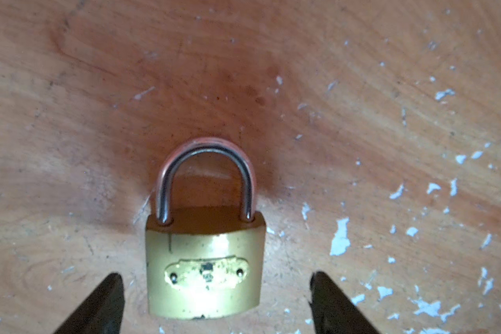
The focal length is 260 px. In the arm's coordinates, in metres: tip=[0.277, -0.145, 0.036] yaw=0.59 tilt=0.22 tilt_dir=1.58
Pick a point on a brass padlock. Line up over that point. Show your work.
Brass padlock: pixel (205, 243)
Where the gripper would land: (210, 268)
Error right in the picture ≈ -0.002 m
Error up in the picture ≈ 0.011 m
Picture right, in the arm's axes = (cos(yaw), sin(yaw)) = (cos(0.59), sin(0.59)) = (0.831, 0.556)
Picture up, in the arm's axes = (-sin(yaw), cos(yaw)) = (-0.556, 0.831)
Move = error right × picture right + error up × picture up = -0.002 × (0.831, 0.556) + 0.011 × (-0.556, 0.831) = (-0.008, 0.008) m
New position = tip + move = (0.277, -0.145) + (-0.008, 0.008) = (0.269, -0.137) m
Distance to move = √((-0.008)² + 0.008²) = 0.011 m
Lined up before moving (within 0.02 m)? 0.011 < 0.02, so yes
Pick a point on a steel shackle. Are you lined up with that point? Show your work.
Steel shackle: pixel (207, 143)
Where the gripper would land: (210, 268)
Error right in the picture ≈ 0.000 m
Error up in the picture ≈ 0.045 m
Picture right, in the arm's axes = (cos(yaw), sin(yaw)) = (cos(0.59), sin(0.59)) = (0.831, 0.556)
Picture up, in the arm's axes = (-sin(yaw), cos(yaw)) = (-0.556, 0.831)
Move = error right × picture right + error up × picture up = 0.000 × (0.831, 0.556) + 0.045 × (-0.556, 0.831) = (-0.025, 0.037) m
New position = tip + move = (0.277, -0.145) + (-0.025, 0.037) = (0.252, -0.108) m
Distance to move = √((-0.025)² + 0.037²) = 0.045 m
Lined up (within 0.02 m)? 0.045 ≥ 0.02, so no
